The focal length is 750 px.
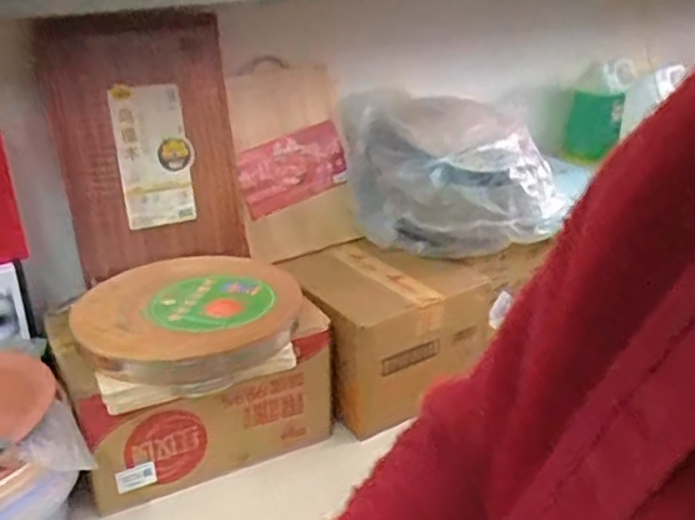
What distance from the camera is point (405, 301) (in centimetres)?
134.2

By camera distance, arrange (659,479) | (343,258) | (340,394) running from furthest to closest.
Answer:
1. (343,258)
2. (340,394)
3. (659,479)

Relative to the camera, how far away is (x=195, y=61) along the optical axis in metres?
1.357

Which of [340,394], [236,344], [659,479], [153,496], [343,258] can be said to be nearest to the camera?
[659,479]

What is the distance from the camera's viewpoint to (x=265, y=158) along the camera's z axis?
155.5cm

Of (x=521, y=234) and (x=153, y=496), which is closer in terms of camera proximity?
(x=153, y=496)

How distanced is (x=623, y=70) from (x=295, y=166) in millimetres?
972

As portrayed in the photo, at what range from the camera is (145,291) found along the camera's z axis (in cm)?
123.2

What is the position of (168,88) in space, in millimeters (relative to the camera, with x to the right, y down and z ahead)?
(-339, -325, 1410)

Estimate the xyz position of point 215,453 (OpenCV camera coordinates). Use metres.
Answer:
(-0.223, 0.327, 1.262)

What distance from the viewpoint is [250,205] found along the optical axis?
1.449 metres

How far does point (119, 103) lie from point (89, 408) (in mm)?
536

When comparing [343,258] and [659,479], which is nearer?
[659,479]

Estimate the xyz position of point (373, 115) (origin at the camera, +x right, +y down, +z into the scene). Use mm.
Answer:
(57, -322, 1663)

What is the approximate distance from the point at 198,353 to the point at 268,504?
1.291ft

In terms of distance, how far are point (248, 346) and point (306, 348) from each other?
206 millimetres

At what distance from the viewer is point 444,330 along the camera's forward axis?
4.544ft

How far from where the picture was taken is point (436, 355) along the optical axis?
4.591 feet

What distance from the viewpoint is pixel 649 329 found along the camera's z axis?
0.625 feet

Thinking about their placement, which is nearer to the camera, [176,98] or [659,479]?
[659,479]

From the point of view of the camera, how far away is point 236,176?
4.817 feet

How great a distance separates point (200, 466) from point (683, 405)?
3.836ft
